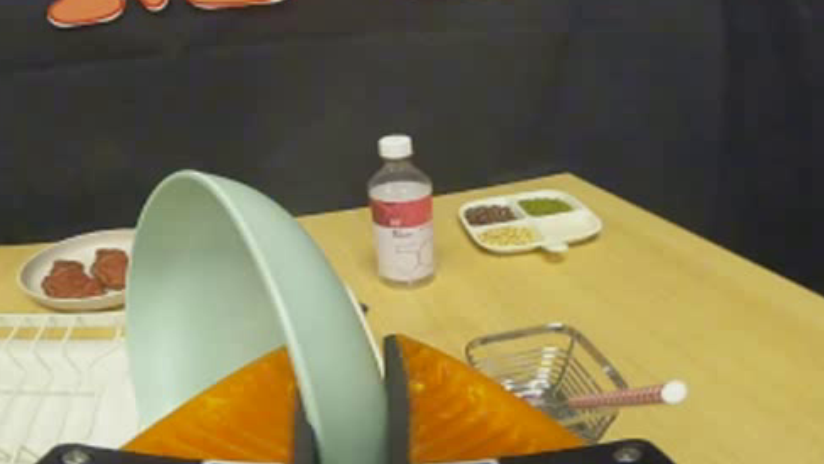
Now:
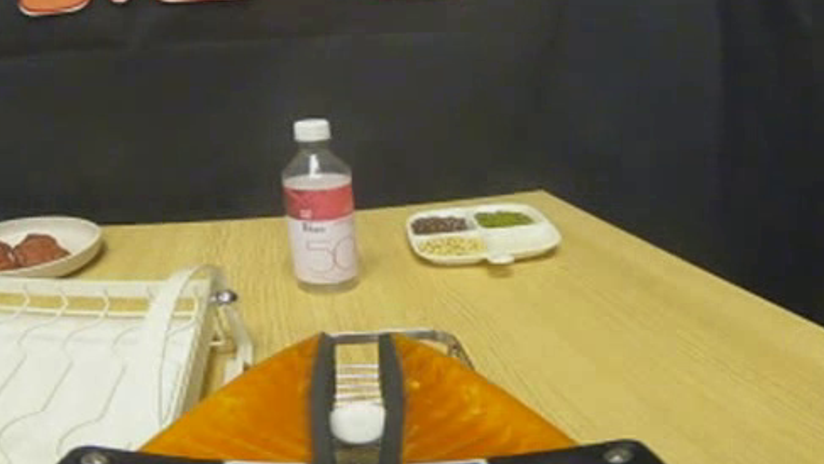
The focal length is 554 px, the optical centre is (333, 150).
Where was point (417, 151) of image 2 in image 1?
[449, 142]
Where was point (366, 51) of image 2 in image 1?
[402, 50]
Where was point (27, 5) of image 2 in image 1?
[57, 17]
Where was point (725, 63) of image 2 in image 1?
[724, 47]
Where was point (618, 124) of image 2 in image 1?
[631, 107]
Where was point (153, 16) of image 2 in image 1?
[190, 23]
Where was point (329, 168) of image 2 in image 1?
[412, 179]
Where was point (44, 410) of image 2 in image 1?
hidden
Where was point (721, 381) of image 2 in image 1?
[753, 348]
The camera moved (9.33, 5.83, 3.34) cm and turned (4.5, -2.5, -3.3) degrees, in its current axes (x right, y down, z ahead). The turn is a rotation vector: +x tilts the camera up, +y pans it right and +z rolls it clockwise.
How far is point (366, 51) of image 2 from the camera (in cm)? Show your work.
Same point in image 1: (402, 50)
Lens distortion: too large to triangulate
Estimated depth ≈ 73.8 cm
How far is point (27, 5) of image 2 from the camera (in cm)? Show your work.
Same point in image 1: (57, 17)
Lens distortion: too large to triangulate
Estimated depth ≈ 68.4 cm
